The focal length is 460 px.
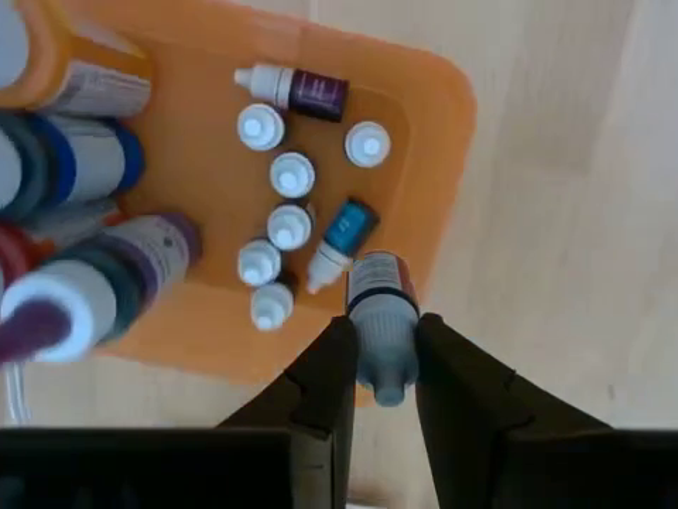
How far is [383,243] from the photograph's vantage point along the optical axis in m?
0.225

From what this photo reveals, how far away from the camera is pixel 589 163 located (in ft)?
0.717

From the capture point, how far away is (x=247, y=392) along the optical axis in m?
0.243

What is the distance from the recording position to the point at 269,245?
18.7cm

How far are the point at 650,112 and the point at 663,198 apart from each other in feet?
0.140

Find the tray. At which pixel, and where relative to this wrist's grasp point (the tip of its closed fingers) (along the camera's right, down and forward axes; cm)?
(441, 157), offset (3.7, -6.6, 10.8)

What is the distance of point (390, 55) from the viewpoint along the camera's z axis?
20.7cm

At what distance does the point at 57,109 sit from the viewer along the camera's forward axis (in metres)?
0.151

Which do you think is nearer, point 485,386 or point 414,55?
point 485,386

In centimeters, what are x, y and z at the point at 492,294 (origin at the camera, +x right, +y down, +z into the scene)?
(7.9, 2.1, 23.3)

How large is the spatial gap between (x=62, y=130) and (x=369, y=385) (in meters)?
0.133

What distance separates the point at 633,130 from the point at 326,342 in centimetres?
20.6

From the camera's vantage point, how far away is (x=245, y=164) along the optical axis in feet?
0.707

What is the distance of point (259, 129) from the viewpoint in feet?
0.550

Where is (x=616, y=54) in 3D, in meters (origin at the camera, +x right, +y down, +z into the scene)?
(0.128, -0.092, 0.208)

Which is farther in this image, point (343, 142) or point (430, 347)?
point (343, 142)

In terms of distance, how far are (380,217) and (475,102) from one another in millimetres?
69

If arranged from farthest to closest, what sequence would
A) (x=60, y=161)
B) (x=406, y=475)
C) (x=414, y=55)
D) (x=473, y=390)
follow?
(x=406, y=475) → (x=414, y=55) → (x=60, y=161) → (x=473, y=390)
